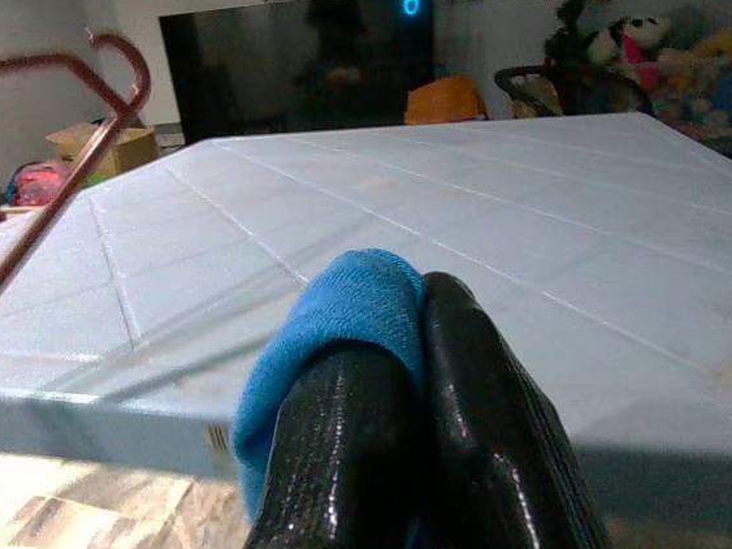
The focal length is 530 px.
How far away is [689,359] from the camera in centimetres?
24.0

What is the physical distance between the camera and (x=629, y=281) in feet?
1.028

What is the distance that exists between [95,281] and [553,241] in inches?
12.46

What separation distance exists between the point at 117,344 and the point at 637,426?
249 mm

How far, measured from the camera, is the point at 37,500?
3.707 ft

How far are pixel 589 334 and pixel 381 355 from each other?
0.223 meters

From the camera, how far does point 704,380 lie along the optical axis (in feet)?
0.744

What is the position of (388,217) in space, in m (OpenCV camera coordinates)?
(0.019, -0.048, 0.453)

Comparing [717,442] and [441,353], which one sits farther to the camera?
[717,442]

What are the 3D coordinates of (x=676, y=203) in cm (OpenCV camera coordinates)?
(26.1, -5.9, 44.9)

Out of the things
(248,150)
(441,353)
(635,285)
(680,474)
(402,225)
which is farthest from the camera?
(248,150)

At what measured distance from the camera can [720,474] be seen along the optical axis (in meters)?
0.189

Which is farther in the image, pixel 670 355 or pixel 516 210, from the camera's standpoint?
pixel 516 210

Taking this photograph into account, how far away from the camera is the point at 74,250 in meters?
0.412

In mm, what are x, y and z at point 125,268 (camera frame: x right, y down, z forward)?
(-171, -4, 373)

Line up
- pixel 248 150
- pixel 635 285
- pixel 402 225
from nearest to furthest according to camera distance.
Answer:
pixel 635 285, pixel 402 225, pixel 248 150

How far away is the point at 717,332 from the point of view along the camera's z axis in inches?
10.20

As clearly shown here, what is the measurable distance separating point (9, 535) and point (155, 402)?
1130 millimetres

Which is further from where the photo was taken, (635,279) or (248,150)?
(248,150)

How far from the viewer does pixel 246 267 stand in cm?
36.5

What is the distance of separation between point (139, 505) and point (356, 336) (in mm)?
1221

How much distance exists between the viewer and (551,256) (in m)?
0.353

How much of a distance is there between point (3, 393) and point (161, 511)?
3.133ft
